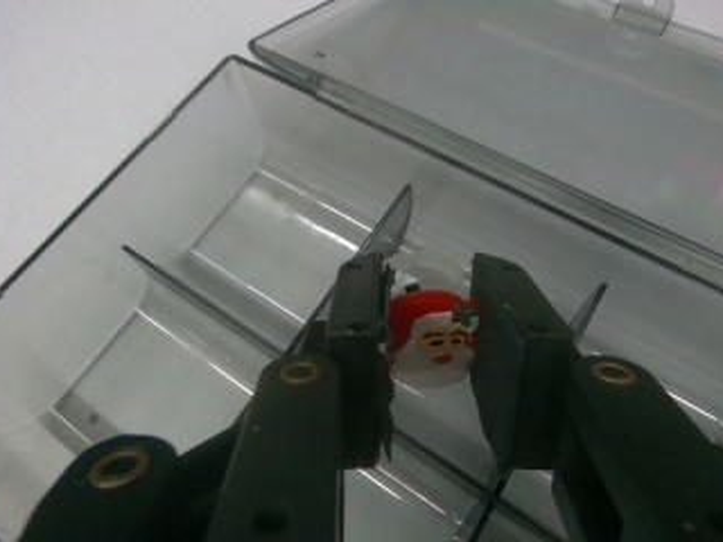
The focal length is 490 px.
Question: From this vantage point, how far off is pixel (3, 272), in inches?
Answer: Estimated at 6.8 inches.

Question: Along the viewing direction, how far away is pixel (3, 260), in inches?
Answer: It's roughly 6.9 inches from the lens.

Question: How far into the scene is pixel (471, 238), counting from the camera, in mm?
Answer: Approximately 156 millimeters.

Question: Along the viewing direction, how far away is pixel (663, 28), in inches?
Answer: 7.3 inches, roughly.

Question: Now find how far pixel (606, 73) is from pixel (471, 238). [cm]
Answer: They're about 9.0 centimeters apart.

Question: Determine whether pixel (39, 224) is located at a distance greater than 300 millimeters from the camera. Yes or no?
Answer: no

